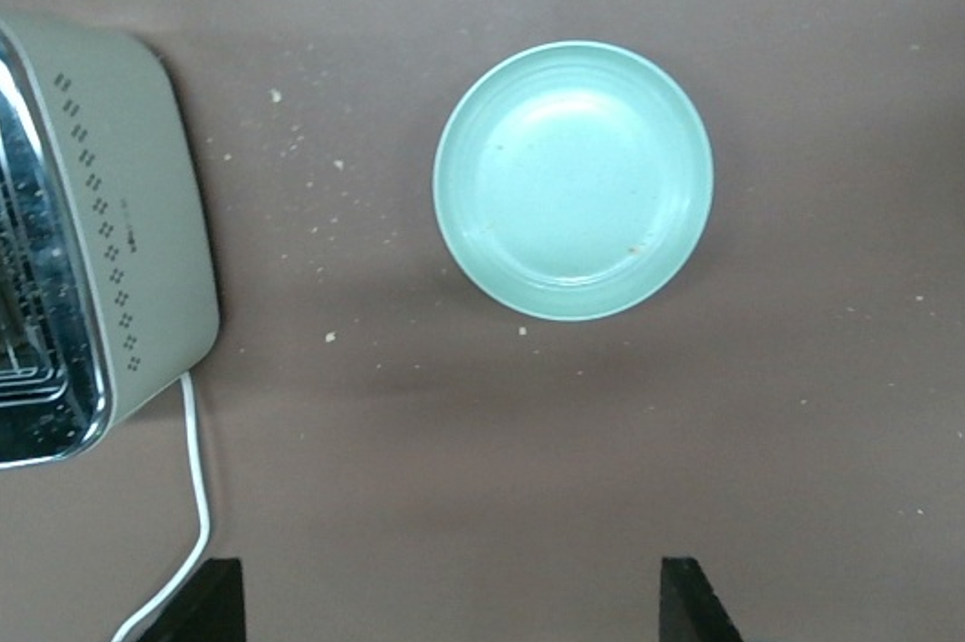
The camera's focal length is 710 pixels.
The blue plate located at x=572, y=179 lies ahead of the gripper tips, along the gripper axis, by 15 inches.
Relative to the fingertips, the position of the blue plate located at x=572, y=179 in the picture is higher.
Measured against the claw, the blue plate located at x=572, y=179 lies right.
